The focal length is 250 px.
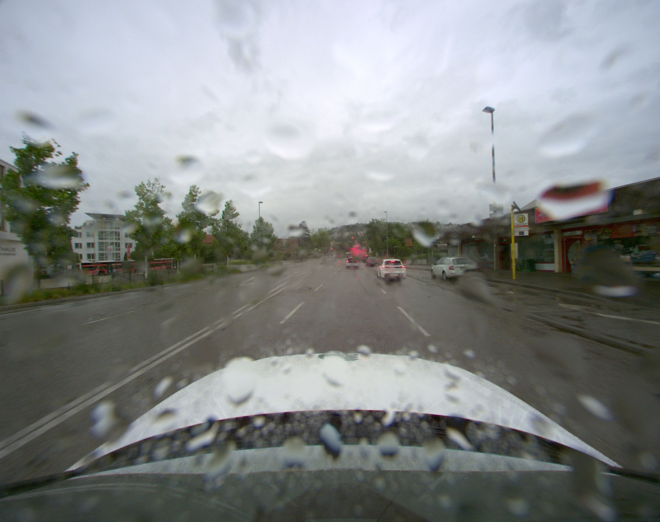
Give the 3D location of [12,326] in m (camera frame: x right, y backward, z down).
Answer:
(-7.41, -5.67, 1.53)

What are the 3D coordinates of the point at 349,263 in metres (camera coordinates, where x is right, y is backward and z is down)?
(2.02, -32.27, 0.45)

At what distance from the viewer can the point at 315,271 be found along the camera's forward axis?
25.0m

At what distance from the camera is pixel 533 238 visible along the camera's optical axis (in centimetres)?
1764

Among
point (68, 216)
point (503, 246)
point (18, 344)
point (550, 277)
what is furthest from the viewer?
point (503, 246)

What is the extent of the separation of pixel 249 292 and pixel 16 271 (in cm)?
5264

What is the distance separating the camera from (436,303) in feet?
26.5

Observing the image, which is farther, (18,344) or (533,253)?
(533,253)

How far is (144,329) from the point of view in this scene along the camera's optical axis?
535 centimetres

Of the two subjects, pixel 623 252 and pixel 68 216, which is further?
pixel 623 252

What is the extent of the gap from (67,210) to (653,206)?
24.2 meters

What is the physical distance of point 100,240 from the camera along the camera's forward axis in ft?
237

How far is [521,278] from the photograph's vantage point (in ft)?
42.2

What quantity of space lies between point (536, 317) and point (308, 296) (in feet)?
23.7

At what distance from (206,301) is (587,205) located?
1756 centimetres

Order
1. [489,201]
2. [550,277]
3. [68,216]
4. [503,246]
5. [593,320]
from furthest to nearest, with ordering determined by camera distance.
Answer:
[503,246]
[489,201]
[550,277]
[68,216]
[593,320]

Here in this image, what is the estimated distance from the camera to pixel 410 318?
619 cm

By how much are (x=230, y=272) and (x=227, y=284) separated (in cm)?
994

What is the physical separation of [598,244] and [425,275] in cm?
949

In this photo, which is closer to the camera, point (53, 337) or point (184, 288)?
point (53, 337)

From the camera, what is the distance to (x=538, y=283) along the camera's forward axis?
11.0m

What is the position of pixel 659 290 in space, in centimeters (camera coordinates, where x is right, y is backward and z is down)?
(1079, -821, 101)

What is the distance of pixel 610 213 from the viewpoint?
37.2 ft
